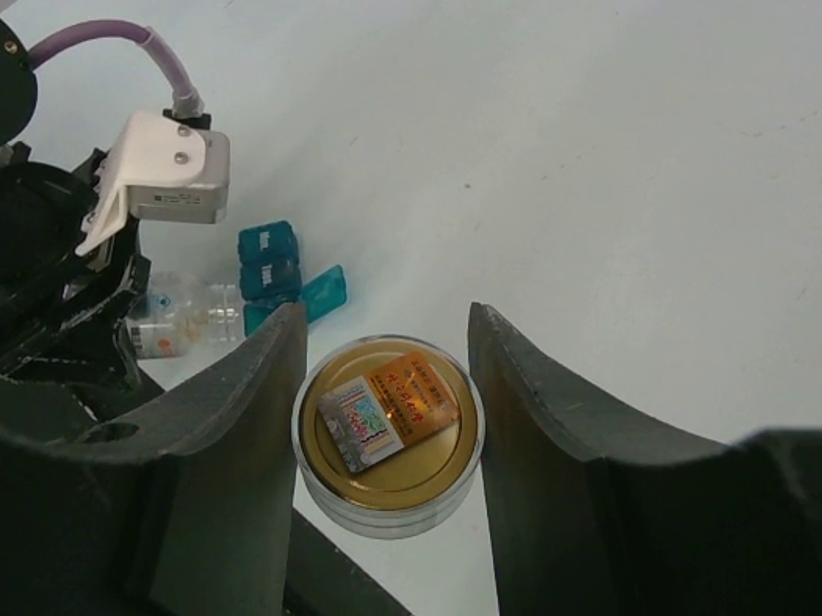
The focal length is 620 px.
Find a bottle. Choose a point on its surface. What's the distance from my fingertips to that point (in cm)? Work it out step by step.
Where the fingertips would meet: pixel (388, 315), depth ≈ 14.9 cm
Bottle: pixel (183, 315), depth ≈ 35.1 cm
Ahead = object depth − fingertip depth = 35.1 − 14.9 = 20.2 cm
Right of the fingertips ≈ -11.9 cm
Down from the fingertips ≈ 2.3 cm
Total distance = √(ahead² + right² + down²) = √(20.2² + (-11.9)² + 2.3²) = 23.6 cm
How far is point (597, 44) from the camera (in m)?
0.513
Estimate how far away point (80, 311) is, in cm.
29.2
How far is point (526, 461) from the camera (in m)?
0.087
